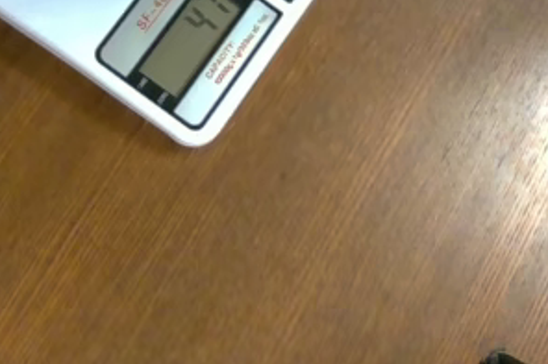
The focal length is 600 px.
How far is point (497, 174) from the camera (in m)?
0.282
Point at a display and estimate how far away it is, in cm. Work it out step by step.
Pixel: (184, 48)
Opposite edges: (173, 25), (210, 53)
Span in pixels = sqrt((210 - 173)**2 + (53 - 25)**2) = 46 px
Physical span ~ 2.0 cm
Distance = focal length * physical span / span in pixels = 600 * 2.0 / 46 = 26.1 cm
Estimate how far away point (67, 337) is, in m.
0.258
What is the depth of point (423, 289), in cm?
27.1
